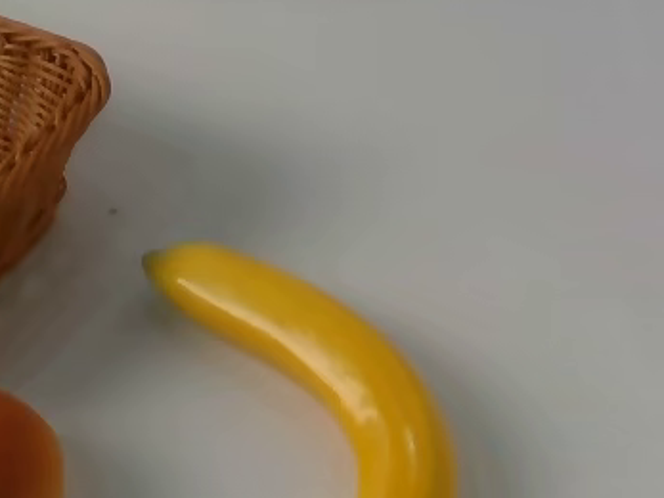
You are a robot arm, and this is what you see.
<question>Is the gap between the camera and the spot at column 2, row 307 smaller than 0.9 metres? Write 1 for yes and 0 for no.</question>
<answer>1</answer>
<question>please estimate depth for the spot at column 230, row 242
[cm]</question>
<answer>The spot at column 230, row 242 sits about 53 centimetres away.</answer>
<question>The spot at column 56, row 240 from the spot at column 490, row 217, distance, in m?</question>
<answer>Just about 0.20 metres.</answer>
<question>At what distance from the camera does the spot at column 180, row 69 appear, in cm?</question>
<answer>That's 62 centimetres.</answer>
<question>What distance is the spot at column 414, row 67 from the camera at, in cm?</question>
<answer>Roughly 62 centimetres from the viewpoint.</answer>
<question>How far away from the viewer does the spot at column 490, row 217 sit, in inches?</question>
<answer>Somewhere near 21 inches.</answer>
